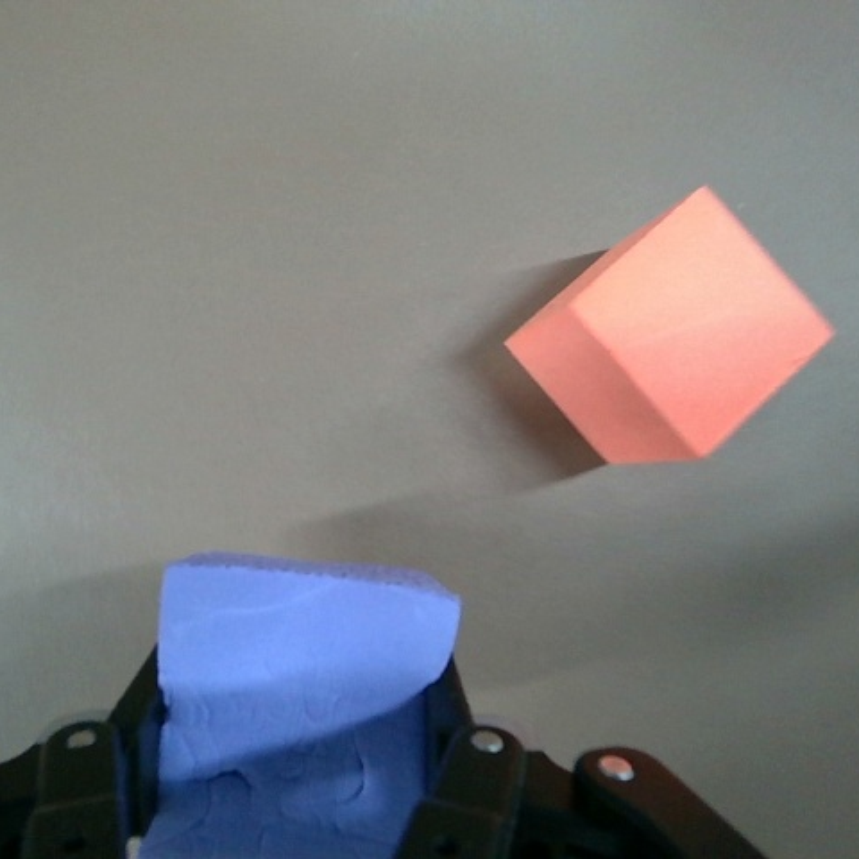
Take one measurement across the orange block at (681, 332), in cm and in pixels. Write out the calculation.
True size ≈ 7.9 cm
Opposite edges: (576, 424), (769, 256)
Apparent size = √((769 − 576)² + (424 − 256)²) = 256 px
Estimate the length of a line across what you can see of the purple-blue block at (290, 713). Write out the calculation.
True size ≈ 4.7 cm
Opposite edges: (167, 704), (423, 724)
Apparent size = √((423 − 167)² + (724 − 704)²) = 257 px
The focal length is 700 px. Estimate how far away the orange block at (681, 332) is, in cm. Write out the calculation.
Distance from the camera = focal length × true size / apparent size = 700 × 7.9 / 256 = 21.6 cm
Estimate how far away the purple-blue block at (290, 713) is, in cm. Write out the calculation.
Distance from the camera = focal length × true size / apparent size = 700 × 4.7 / 257 = 12.8 cm
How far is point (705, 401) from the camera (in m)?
0.205
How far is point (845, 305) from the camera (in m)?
0.275
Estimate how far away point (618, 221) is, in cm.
26.7
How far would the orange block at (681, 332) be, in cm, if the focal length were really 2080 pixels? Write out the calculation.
Distance from the camera = focal length × true size / apparent size = 2080 × 7.9 / 256 = 64.2 cm
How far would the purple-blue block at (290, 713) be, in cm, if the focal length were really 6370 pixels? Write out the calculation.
Distance from the camera = focal length × true size / apparent size = 6370 × 4.7 / 257 = 116.5 cm
